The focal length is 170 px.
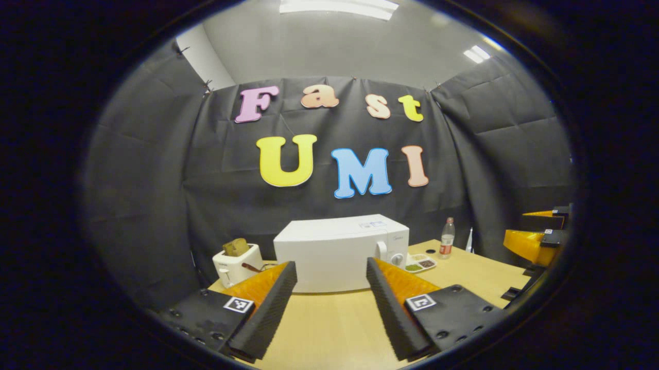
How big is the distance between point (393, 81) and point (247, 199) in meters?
2.27

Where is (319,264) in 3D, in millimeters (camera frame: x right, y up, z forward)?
(-37, -277, 482)

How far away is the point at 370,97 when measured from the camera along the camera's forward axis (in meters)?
1.00

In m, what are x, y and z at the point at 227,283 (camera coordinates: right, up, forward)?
(-0.393, -0.407, 0.432)

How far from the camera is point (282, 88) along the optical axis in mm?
944

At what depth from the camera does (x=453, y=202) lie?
0.99 metres

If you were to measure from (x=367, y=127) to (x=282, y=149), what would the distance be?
0.57 meters

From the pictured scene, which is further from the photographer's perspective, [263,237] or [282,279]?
[263,237]

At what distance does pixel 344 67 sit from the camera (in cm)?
161.6

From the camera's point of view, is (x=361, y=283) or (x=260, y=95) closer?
(x=361, y=283)

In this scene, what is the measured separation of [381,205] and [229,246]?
2.852 ft

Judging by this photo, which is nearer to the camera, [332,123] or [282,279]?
[282,279]

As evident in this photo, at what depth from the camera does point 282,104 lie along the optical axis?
929 mm

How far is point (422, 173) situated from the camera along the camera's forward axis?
101.5 cm

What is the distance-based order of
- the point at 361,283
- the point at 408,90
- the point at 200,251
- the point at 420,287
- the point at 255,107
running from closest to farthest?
the point at 420,287 < the point at 361,283 < the point at 200,251 < the point at 255,107 < the point at 408,90

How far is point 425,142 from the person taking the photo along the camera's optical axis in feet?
3.42

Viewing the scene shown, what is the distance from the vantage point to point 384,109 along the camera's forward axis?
1011 mm

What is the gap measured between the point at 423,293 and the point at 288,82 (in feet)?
4.52

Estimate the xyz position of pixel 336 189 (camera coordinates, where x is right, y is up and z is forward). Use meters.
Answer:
(0.036, -0.001, 0.955)

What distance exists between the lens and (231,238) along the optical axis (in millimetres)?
809

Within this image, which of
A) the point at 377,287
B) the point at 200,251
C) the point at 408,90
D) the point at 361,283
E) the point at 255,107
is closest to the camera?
the point at 377,287

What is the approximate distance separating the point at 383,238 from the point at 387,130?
0.85m

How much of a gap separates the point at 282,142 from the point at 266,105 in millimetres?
375
